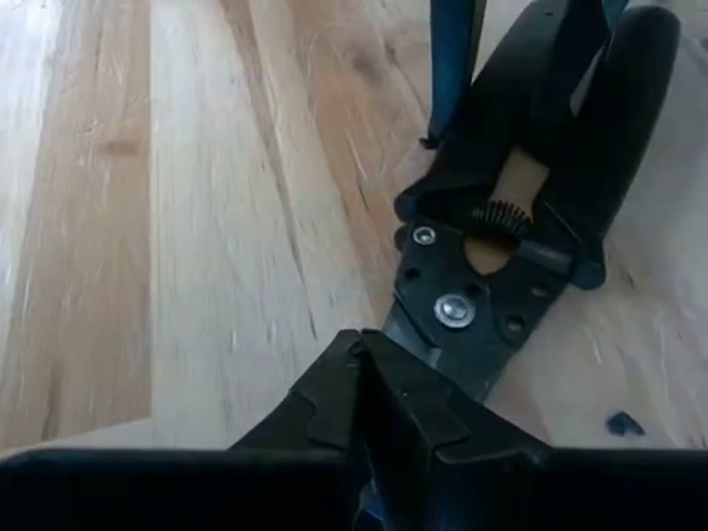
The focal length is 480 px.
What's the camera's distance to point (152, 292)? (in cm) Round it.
20cm
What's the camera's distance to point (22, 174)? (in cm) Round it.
23cm
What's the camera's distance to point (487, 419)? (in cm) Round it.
7cm
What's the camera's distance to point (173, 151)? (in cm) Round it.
24cm
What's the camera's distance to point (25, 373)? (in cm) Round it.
18cm
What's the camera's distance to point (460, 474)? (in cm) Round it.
5cm
